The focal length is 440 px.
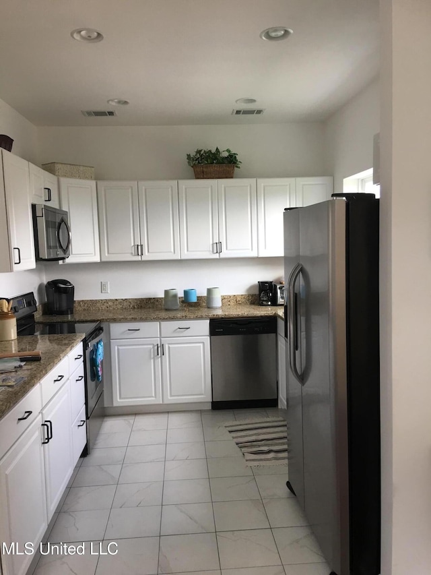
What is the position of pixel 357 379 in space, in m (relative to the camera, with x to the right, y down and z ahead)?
(0.61, 0.39, 1.89)

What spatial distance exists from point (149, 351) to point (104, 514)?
1.64 metres

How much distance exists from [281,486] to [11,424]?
174 cm

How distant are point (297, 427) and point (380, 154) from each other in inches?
58.6

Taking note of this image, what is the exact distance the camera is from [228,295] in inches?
182

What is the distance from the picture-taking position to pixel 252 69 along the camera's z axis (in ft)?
9.96

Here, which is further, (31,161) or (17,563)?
(31,161)

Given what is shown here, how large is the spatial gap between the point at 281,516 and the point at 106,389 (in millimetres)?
2074

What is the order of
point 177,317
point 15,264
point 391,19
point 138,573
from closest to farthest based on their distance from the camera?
point 391,19
point 138,573
point 15,264
point 177,317

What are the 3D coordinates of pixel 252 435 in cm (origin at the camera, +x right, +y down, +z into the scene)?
(30, 119, 356)

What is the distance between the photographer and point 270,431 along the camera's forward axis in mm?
3619

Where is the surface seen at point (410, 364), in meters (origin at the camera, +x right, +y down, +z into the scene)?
(0.77, 0.30, 1.76)

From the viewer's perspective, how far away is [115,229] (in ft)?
13.7

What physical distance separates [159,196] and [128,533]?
282cm

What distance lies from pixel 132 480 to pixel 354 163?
306 centimetres

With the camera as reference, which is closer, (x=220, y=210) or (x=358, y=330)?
(x=358, y=330)

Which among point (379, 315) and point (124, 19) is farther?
point (124, 19)

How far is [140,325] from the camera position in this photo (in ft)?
13.1

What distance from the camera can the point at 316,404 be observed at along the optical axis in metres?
2.10

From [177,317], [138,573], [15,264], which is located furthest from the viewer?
[177,317]

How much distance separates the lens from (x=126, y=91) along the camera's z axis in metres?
3.38

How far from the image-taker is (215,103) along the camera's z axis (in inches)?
148

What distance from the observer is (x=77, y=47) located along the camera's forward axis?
2.62 metres
